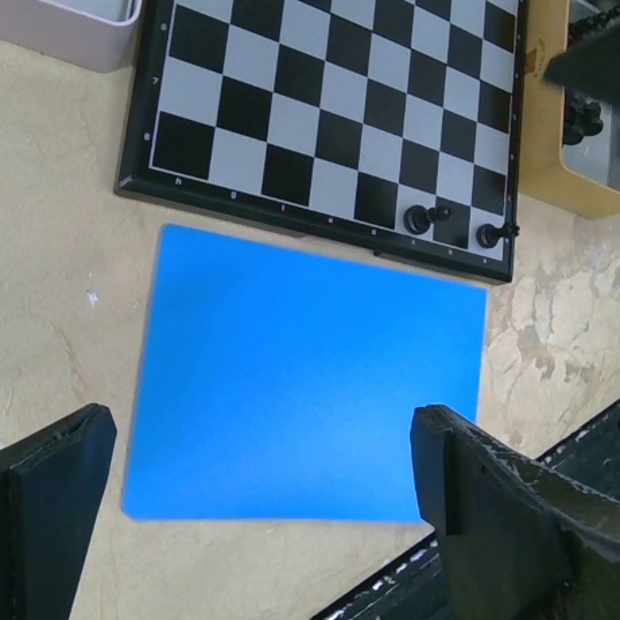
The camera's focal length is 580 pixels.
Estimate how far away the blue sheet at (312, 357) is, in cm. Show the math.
Real size ≈ 15.7 cm
Edges: (288, 518), (328, 259)
Apparent size = sqrt((328 - 288)^2 + (518 - 259)^2) = 262 px
Distance = focal length * real size / apparent size = 580 * 15.7 / 262 = 34.8 cm
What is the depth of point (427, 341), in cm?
38.8
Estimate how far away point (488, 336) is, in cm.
42.9
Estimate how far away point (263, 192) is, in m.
0.33
